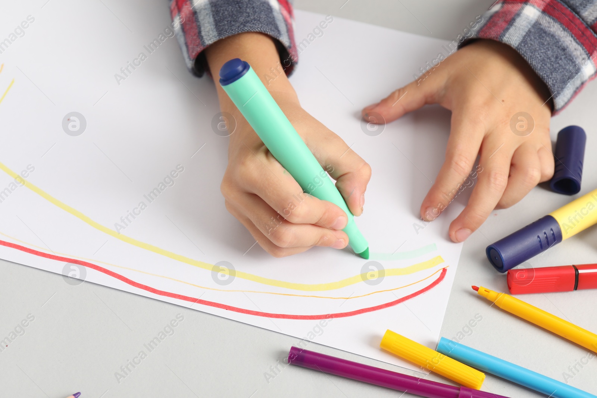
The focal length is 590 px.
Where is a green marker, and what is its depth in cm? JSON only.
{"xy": [284, 140], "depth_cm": 27.0}
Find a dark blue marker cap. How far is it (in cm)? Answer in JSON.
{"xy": [524, 243], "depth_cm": 32.4}
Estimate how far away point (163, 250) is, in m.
0.327
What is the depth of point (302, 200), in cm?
28.8
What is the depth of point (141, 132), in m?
0.373
